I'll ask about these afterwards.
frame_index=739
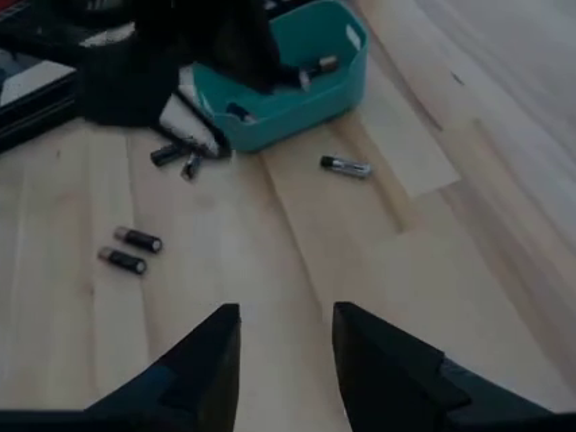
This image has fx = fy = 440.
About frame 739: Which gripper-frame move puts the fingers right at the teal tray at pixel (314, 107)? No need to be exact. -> Approximately 2 inches to the right, 1 inch up and 12 inches forward.
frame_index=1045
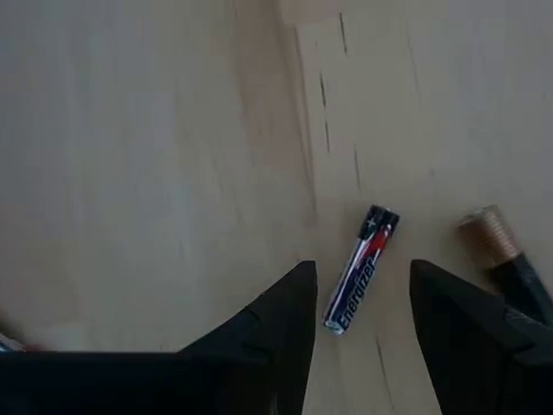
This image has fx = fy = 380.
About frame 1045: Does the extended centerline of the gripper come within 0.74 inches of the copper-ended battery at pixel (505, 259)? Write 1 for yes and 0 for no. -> 0
